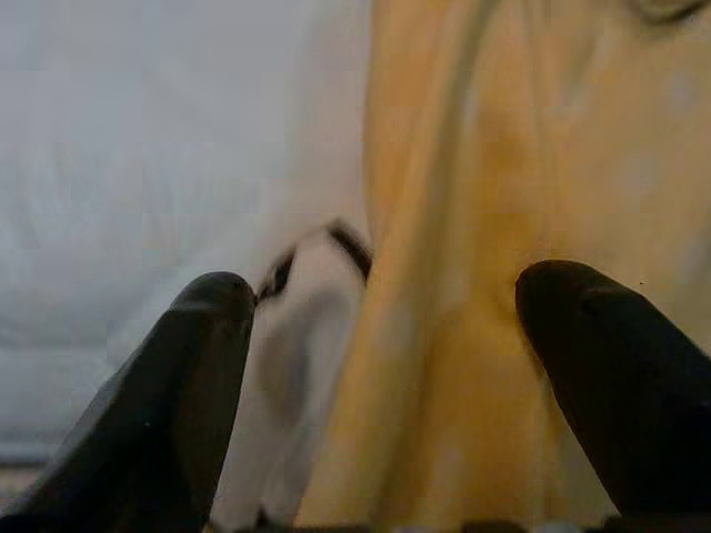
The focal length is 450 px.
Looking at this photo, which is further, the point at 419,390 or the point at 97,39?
the point at 97,39

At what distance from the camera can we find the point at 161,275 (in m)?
0.15

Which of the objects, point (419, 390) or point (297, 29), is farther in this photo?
point (297, 29)

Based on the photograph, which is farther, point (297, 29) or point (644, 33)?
point (297, 29)

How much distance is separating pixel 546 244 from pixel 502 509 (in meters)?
0.06

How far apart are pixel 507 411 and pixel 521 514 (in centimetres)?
1.9

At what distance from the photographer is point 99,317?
5.83 inches

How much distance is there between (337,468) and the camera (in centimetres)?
7.9

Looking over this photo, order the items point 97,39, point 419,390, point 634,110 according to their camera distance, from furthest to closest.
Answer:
point 97,39
point 634,110
point 419,390

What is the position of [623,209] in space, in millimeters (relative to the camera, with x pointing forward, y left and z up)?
(109, -66, 14)

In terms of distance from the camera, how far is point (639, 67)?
12.3cm

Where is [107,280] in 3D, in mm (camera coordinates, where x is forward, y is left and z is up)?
(149, 81, -4)

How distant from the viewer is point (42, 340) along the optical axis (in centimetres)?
14.9

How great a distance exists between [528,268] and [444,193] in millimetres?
26

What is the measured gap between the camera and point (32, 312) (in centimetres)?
14.8

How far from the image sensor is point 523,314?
0.10 m

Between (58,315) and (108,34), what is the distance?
126 millimetres

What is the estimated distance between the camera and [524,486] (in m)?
0.09

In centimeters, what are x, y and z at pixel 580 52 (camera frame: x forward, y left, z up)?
(12.4, -6.3, 6.0)

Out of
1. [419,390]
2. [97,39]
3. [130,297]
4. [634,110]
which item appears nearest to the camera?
[419,390]

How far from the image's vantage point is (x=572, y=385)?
83mm

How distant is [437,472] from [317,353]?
0.04 m

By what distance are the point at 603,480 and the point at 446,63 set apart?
9.8 centimetres
